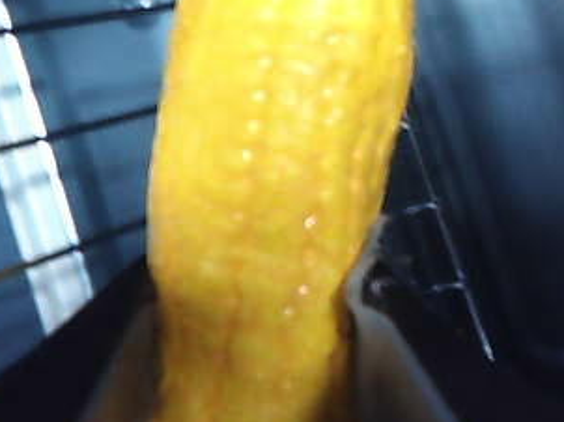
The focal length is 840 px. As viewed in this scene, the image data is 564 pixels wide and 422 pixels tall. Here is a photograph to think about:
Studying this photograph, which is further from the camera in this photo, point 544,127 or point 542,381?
point 542,381

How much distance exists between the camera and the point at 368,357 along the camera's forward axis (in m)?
0.11

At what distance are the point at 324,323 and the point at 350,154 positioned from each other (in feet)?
0.08

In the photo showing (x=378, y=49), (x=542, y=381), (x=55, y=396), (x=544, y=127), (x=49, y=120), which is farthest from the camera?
(x=542, y=381)

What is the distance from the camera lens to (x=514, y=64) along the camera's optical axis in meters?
0.30

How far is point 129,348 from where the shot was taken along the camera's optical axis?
0.10 metres

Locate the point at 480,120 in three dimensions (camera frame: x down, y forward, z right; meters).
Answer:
(-0.034, 0.311, 0.073)

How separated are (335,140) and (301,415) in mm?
37

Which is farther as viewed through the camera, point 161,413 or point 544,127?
point 544,127

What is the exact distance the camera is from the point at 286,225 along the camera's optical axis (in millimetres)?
113

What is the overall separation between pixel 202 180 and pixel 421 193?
0.21m

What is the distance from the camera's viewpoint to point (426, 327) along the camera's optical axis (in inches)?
4.31

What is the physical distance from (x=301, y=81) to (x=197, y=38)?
1.6 centimetres

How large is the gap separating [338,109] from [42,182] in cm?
15.9

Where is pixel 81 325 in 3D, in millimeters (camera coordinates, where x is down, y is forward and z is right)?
(14, 106, -25)

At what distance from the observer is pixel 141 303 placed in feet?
0.37

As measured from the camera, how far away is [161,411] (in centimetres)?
11.9

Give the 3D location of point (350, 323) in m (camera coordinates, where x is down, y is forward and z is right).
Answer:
(0.016, 0.121, 0.010)

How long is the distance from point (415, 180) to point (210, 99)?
21.6cm

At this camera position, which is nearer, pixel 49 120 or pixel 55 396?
pixel 55 396

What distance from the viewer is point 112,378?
0.315 feet

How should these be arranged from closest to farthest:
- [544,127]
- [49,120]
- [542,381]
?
[49,120] → [544,127] → [542,381]

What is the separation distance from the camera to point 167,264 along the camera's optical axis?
117mm
